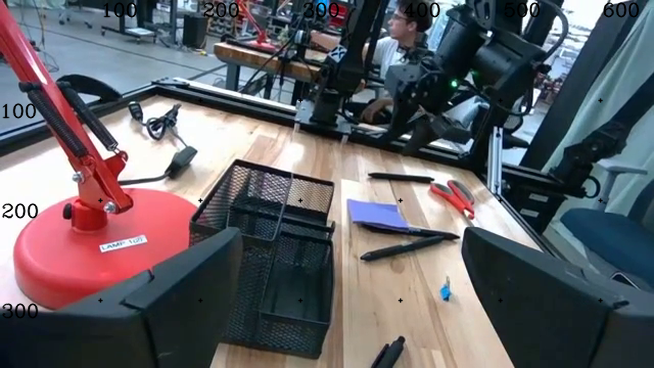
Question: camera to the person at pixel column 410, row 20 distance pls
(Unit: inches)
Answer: 23.0 in

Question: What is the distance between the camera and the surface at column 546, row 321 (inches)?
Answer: 2.9 in

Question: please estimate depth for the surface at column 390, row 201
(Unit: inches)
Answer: 20.7 in

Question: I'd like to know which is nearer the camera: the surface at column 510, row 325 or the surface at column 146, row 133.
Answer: the surface at column 510, row 325

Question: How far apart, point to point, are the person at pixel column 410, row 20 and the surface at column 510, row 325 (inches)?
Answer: 23.8 in

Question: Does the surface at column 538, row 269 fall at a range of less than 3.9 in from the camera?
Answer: yes

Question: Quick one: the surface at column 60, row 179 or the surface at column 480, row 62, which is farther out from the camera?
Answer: the surface at column 480, row 62

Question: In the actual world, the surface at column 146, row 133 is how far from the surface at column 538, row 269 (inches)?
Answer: 22.7 in

